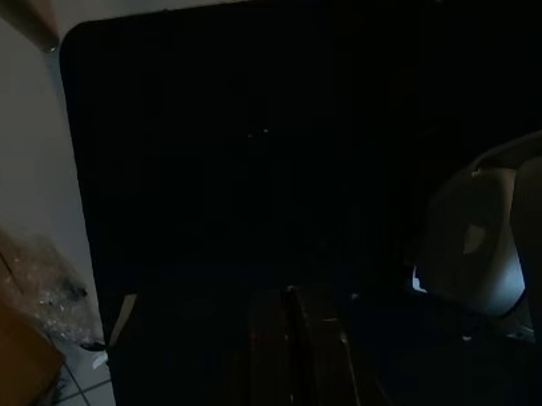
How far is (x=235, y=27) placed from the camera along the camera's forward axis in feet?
2.068

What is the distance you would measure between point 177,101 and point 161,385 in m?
0.379

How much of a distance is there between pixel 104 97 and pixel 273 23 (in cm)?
22.2

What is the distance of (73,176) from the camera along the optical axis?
672mm

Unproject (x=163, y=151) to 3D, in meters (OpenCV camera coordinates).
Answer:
(-0.132, -0.063, 0.650)

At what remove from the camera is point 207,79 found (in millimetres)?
636

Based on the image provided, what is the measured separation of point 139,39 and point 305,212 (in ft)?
0.938

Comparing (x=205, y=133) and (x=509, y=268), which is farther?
(x=205, y=133)

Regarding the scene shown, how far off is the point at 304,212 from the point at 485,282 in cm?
36.2

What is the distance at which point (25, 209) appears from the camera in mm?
691

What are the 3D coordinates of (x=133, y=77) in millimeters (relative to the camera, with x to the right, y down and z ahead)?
(-165, -150, 644)

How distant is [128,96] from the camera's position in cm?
64.8

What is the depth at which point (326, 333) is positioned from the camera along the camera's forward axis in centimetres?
8.1

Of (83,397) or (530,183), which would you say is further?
(83,397)

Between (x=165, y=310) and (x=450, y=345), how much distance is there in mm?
360

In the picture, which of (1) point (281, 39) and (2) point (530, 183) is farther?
(1) point (281, 39)

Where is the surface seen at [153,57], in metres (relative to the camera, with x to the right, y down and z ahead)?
(-0.139, -0.172, 0.640)

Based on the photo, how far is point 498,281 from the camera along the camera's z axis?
27.9 centimetres

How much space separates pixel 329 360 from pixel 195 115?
58.7 cm

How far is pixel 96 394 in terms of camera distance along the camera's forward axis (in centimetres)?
72.7

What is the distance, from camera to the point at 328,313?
3.42 inches
